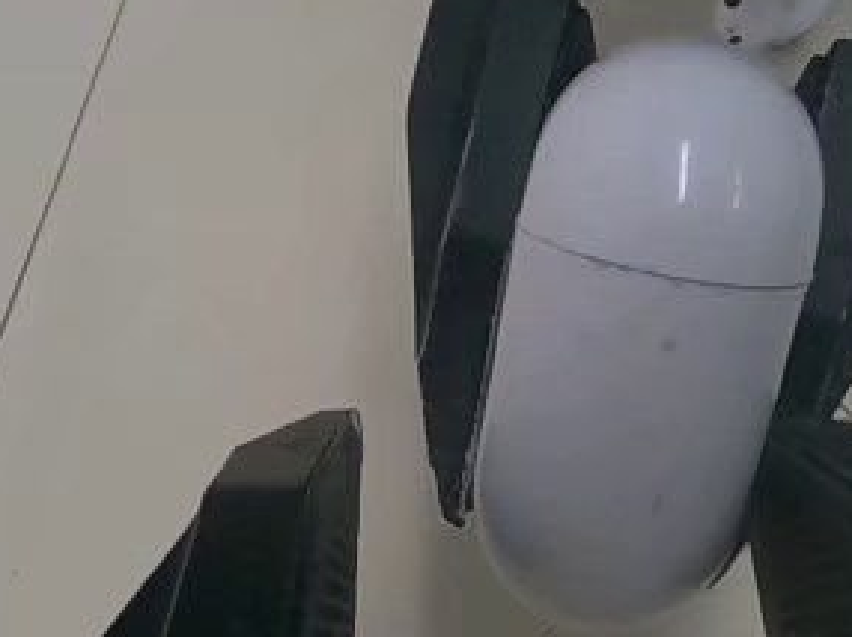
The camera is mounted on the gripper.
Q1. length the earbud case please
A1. 4.3 centimetres

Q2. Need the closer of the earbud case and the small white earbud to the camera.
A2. The earbud case

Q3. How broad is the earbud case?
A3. 2.1 centimetres

